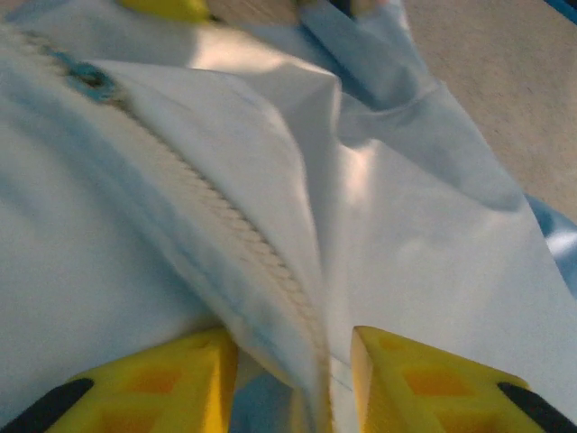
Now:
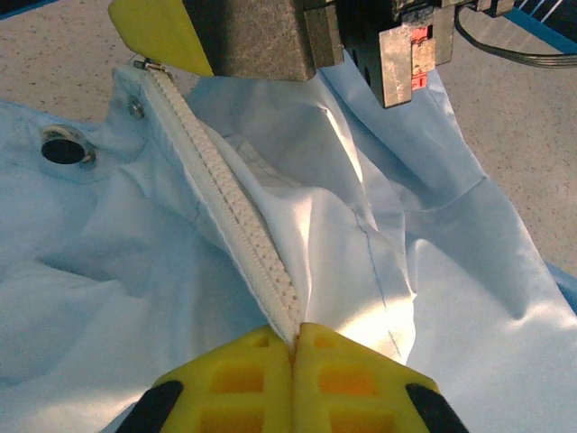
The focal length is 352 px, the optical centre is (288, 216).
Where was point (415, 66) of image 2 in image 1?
moved
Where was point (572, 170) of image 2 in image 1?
[535, 98]
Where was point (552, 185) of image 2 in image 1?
[517, 111]
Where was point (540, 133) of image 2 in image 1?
[505, 62]
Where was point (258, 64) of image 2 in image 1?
moved
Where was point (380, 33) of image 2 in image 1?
moved
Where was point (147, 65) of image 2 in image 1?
moved
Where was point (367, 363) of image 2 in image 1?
on the gripper
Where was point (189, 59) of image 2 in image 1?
moved
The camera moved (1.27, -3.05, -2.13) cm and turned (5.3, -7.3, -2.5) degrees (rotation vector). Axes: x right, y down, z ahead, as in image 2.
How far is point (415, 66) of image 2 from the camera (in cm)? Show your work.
Same point in image 1: it moved, so can't triangulate
Depth by eye ≈ 10.0 cm
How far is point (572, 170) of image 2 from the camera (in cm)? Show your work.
Same point in image 1: (535, 98)
Lens distortion: small
Corrected for the turn = (535, 98) rotated by (-5.3, 7.3, 2.5) degrees = (606, 135)
Parallax in y = 135 − 170 = -35 px
Pixels from centre = 135 − 216 = -81 px
Depth = (focal length × move down − pixels from centre × move ahead) ÷ parallax = (352 × (-3.05) − (-81) × (-2.13)) ÷ (-35) = (-1073.6 − 172.53) ÷ (-35) = -1246.13 ÷ (-35) = 35.6 cm
